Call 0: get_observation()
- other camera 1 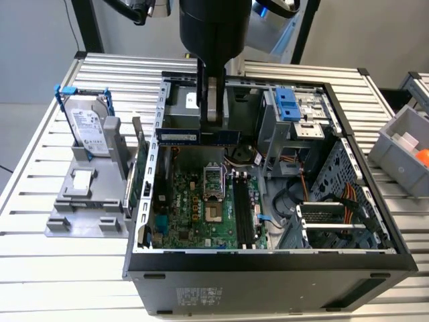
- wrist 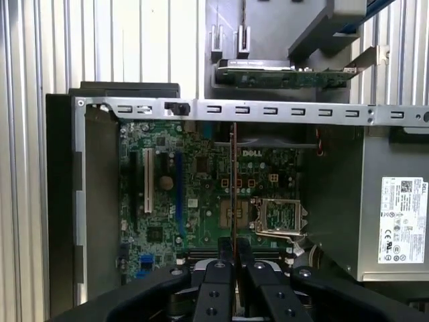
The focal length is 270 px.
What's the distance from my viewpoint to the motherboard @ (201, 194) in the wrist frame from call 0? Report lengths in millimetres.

Roughly 369mm.

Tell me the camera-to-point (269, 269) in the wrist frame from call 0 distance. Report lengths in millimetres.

Approximately 110mm.

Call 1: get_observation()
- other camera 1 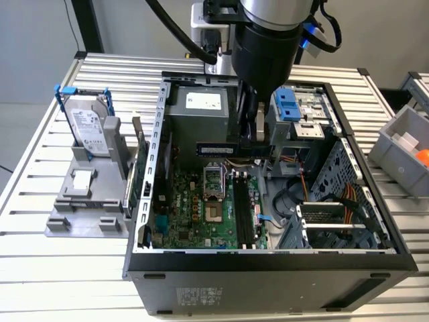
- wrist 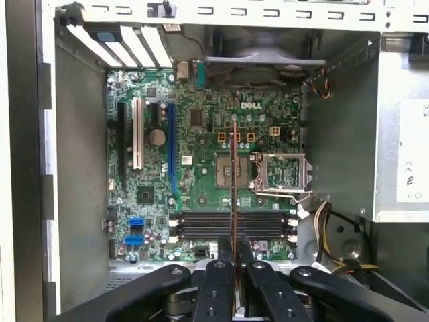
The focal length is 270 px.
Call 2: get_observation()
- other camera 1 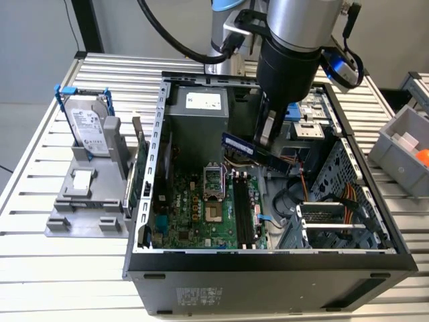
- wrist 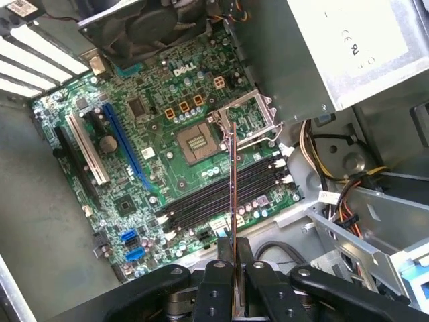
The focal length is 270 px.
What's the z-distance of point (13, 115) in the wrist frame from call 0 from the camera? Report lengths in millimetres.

The camera is 365mm from point (13, 115) in the wrist frame from call 0.

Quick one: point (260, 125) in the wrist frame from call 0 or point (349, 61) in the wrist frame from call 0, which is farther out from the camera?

Point (349, 61) in the wrist frame from call 0, I'd say.

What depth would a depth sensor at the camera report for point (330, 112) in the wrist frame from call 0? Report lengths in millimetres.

Point (330, 112) in the wrist frame from call 0 sits about 209mm away.

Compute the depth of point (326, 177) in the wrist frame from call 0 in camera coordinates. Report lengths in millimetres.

I'd say 300mm.

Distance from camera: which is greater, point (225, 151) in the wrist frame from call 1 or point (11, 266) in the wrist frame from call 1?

I'd go with point (225, 151) in the wrist frame from call 1.

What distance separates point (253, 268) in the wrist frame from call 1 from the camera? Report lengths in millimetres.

It's about 115mm away.

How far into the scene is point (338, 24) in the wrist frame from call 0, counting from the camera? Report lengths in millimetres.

The camera is 254mm from point (338, 24) in the wrist frame from call 0.

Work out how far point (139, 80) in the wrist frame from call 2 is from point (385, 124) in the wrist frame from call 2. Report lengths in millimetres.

Approximately 279mm.

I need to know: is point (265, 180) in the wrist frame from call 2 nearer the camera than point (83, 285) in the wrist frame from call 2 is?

No.

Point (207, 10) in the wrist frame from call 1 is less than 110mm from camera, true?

No.

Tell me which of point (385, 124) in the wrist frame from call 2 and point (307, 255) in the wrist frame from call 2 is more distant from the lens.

Point (307, 255) in the wrist frame from call 2 is the farther one.

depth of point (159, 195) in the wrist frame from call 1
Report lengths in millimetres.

Roughly 339mm from the viewpoint.

